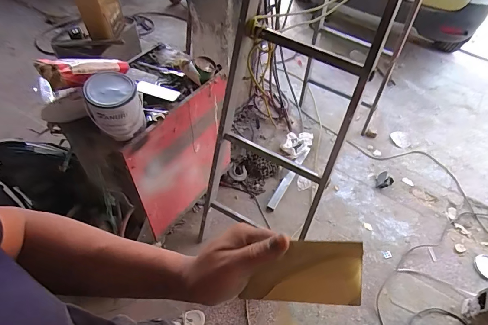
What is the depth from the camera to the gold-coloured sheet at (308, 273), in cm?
33.0
